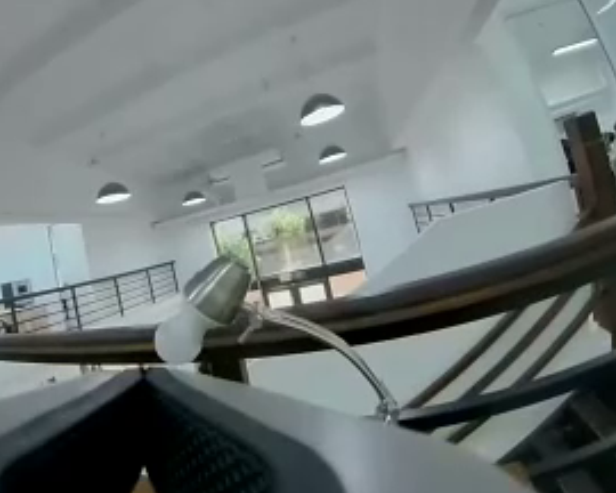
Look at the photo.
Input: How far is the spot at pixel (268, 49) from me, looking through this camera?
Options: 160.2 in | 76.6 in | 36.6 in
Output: 160.2 in
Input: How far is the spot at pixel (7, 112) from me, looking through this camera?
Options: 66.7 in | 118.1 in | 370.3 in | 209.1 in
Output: 118.1 in
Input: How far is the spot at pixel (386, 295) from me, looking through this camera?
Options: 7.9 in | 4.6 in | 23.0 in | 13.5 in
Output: 23.0 in
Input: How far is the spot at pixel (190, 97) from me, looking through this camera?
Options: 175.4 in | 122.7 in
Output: 175.4 in
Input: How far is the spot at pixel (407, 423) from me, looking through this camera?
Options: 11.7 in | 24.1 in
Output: 24.1 in
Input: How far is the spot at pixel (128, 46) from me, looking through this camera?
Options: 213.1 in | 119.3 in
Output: 119.3 in
